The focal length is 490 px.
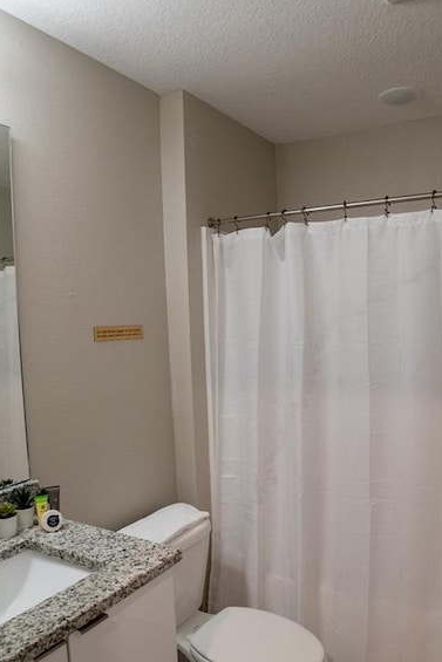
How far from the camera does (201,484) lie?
2142 millimetres

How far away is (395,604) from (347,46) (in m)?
2.07

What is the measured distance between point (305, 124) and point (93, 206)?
1.21m

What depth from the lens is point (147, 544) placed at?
1.34 meters

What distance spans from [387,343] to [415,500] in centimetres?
60

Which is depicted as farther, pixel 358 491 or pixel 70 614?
pixel 358 491

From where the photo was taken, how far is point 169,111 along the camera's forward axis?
2153 millimetres

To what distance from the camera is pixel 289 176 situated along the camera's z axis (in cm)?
277

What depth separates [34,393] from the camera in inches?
65.0

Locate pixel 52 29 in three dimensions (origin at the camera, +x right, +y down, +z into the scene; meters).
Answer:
(-0.53, -0.96, 1.74)

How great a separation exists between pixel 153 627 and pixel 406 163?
2.26 m

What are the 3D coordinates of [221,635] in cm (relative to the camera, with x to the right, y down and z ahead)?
(0, 107, 163)

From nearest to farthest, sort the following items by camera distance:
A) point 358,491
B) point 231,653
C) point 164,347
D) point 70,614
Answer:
1. point 70,614
2. point 231,653
3. point 358,491
4. point 164,347

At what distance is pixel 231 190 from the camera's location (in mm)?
2393

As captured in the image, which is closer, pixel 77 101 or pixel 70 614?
pixel 70 614

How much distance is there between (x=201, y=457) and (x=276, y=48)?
1.62 m

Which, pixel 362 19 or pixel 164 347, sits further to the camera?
pixel 164 347

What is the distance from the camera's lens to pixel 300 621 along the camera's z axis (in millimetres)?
1940

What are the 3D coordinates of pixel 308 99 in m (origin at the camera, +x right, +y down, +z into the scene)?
(0.39, -0.99, 2.17)

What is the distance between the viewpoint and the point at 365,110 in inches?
89.6

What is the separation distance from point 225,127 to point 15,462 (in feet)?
5.61

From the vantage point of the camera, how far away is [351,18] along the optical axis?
159 centimetres

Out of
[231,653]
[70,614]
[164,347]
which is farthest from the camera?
[164,347]
